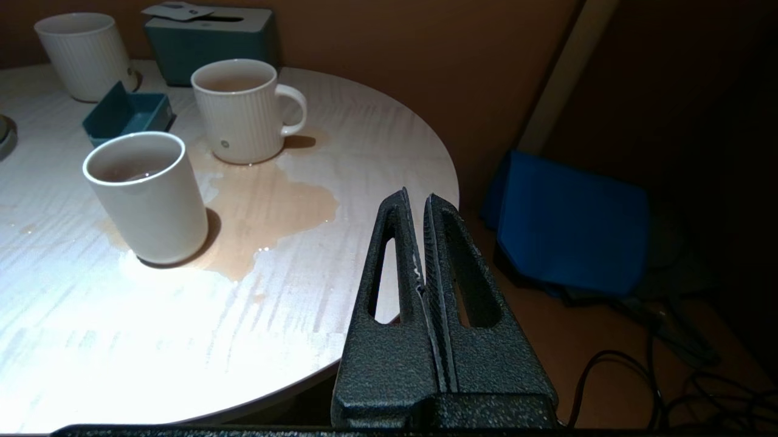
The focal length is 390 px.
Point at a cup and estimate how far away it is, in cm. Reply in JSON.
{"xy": [240, 112], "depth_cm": 42.4}
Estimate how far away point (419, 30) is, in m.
0.66
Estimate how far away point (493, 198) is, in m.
0.79
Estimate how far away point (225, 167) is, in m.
0.47
